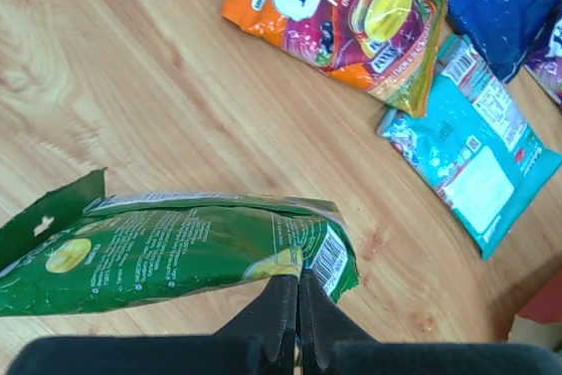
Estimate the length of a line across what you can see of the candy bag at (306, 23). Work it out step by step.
Physical size ≈ 17.5 cm
Endpoints: (224, 7), (435, 50)
Apparent size = √((435 − 224)² + (50 − 7)²) = 215 px
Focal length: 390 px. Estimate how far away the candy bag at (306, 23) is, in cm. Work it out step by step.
Depth = focal length × physical size ÷ apparent size = 390 × 17.5 ÷ 215 = 31.7 cm
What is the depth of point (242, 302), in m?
0.292
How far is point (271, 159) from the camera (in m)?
0.304
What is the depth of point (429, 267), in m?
0.356
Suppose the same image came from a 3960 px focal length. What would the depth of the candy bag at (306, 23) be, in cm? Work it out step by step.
Depth = focal length × physical size ÷ apparent size = 3960 × 17.5 ÷ 215 = 322.3 cm
